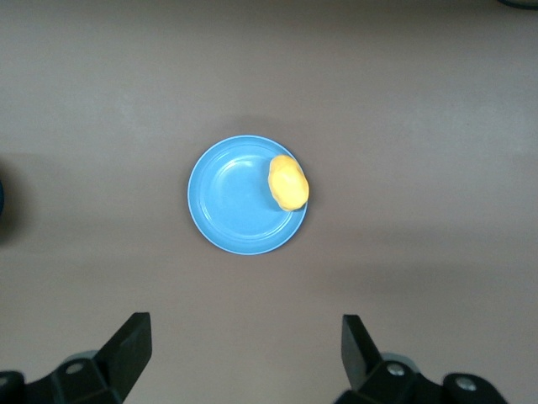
> From the tips of the fingers, how far forward along the approach axis is the plate at x=234, y=209?
40.0cm
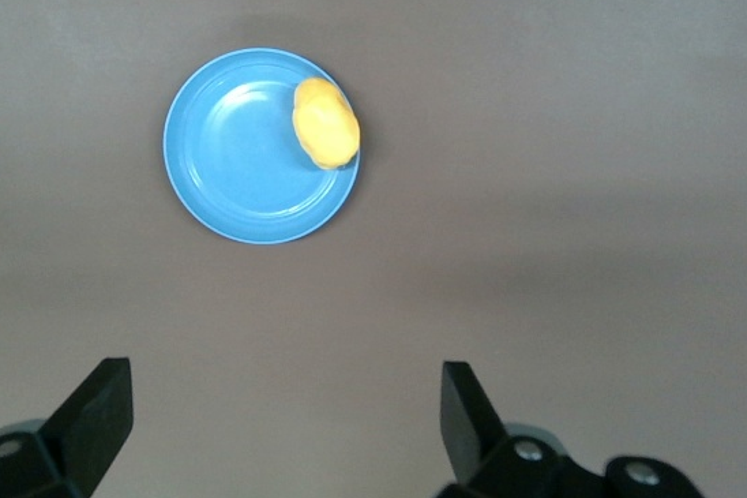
> From the tips of the fingers, how far forward along the approach axis is the plate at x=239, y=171?
39.8cm
